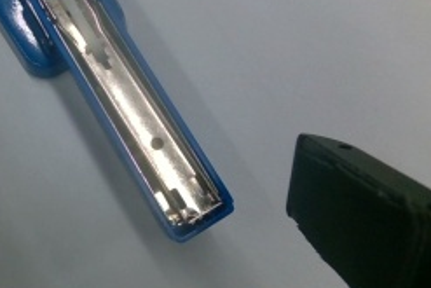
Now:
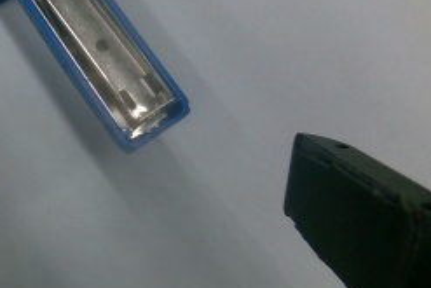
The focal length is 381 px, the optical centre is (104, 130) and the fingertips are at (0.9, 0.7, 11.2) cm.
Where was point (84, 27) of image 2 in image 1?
[140, 123]
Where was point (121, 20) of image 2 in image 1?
[178, 123]
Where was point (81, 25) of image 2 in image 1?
[137, 120]
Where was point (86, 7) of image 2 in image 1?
[143, 105]
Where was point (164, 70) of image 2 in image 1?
[216, 174]
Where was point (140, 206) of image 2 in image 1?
[178, 281]
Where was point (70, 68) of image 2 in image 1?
[125, 160]
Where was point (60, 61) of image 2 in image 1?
[115, 150]
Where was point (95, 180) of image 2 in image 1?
[137, 252]
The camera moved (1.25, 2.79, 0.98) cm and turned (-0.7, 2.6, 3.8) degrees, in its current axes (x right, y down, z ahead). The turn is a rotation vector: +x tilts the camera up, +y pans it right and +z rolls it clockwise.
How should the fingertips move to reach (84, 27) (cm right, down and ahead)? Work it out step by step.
Match in image 1: (140, 123)
Lens distortion: small
Corrected for the turn = (140, 123) rotated by (0.7, -2.6, -3.8) degrees = (122, 117)
Disparity in y = 117 - 27 = 90 px
Pixels from centre = 117 - 130 = -13 px
Depth = (focal length * move down - pixels from centre * move ahead) / disparity = (381 * 2.79 - (-13) * 0.98) / 90 = (1062.99 - (-12.74)) / 90 = 1075.73 / 90 = 12.0 cm
Right of the camera = (x - centre x) * depth / focal length = (84 - 104) * 12.0 / 381 = -0.6 cm
Down from the camera = (y - centre y) * depth / focal length = (27 - 130) * 12.0 / 381 = -3.2 cm
Offset = (right, down, depth) - fingertips = (-0.6, -3.2, 12.0) - (0.9, 0.7, 11.2) = (-1.5, -3.9, 0.8) cm
Is that point where the fingertips would close? no
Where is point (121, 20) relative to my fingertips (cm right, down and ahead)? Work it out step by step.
Match in image 1: (178, 123)
Lens distortion: small
Corrected for the turn = (178, 123) rotated by (0.7, -2.6, -3.8) degrees = (159, 114)
Disparity in y = 114 - 20 = 94 px
Pixels from centre = 114 - 130 = -16 px
Depth = (focal length * move down - pixels from centre * move ahead) / disparity = (381 * 2.79 - (-16) * 0.98) / 94 = (1062.99 - (-15.68)) / 94 = 1078.67 / 94 = 11.5 cm
Right of the camera = (x - centre x) * depth / focal length = (121 - 104) * 11.5 / 381 = 0.5 cm
Down from the camera = (y - centre y) * depth / focal length = (20 - 130) * 11.5 / 381 = -3.3 cm
Offset = (right, down, depth) - fingertips = (0.5, -3.3, 11.5) - (0.9, 0.7, 11.2) = (-0.4, -4.0, 0.3) cm
Is that point where the fingertips would close? no
